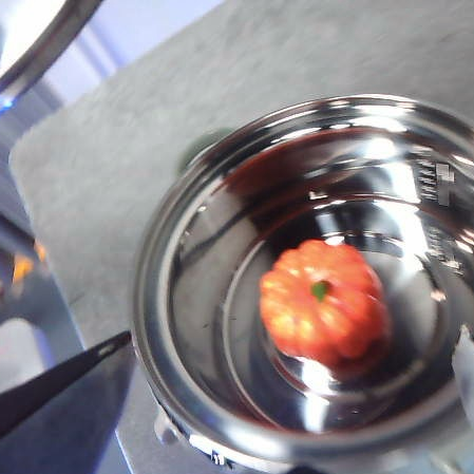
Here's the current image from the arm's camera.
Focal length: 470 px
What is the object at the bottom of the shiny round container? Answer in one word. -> Pumpkin
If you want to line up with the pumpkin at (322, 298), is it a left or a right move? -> right
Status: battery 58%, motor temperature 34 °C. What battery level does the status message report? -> The battery level is 58%.
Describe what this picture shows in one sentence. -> A small orange-red pumpkin with a green stem sits inside a shiny metal pot on a grey surface.
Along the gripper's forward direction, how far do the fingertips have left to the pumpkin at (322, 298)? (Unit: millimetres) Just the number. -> 138
